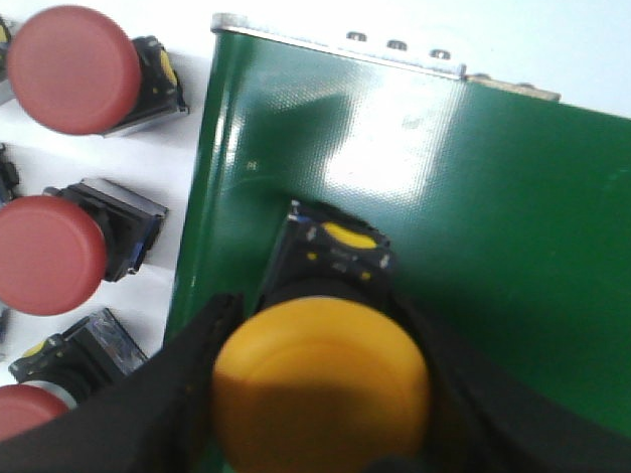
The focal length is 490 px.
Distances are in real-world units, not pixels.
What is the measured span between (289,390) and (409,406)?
0.021 m

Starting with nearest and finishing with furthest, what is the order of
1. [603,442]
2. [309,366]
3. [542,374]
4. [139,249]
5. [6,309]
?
[603,442]
[309,366]
[542,374]
[139,249]
[6,309]

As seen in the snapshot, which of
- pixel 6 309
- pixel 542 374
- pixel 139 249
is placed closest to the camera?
pixel 542 374

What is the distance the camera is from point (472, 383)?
0.084 metres

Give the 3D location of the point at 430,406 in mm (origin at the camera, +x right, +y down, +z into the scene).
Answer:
(21, 32, 94)

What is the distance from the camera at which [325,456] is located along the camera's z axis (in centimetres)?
8.8

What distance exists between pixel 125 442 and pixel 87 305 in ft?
0.628

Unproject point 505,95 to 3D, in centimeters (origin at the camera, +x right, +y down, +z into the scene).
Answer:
(6.2, -4.6, 16.1)

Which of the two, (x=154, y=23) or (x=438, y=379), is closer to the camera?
(x=438, y=379)

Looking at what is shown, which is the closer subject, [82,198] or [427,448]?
[427,448]

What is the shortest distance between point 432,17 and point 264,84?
9.9 centimetres

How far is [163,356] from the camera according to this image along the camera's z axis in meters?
0.089

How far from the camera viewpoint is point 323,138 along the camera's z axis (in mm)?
161

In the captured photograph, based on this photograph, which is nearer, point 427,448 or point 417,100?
point 427,448

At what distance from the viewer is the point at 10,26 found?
207 millimetres

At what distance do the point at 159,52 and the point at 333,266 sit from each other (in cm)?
11.1

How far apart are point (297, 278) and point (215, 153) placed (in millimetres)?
60

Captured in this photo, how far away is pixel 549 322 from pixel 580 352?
16 mm

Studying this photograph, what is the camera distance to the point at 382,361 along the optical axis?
3.51 inches

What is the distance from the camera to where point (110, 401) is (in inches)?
2.93

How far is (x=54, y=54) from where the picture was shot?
148 millimetres

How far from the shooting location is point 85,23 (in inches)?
5.75

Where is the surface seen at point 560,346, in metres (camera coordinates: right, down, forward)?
(0.086, 0.039, 0.177)
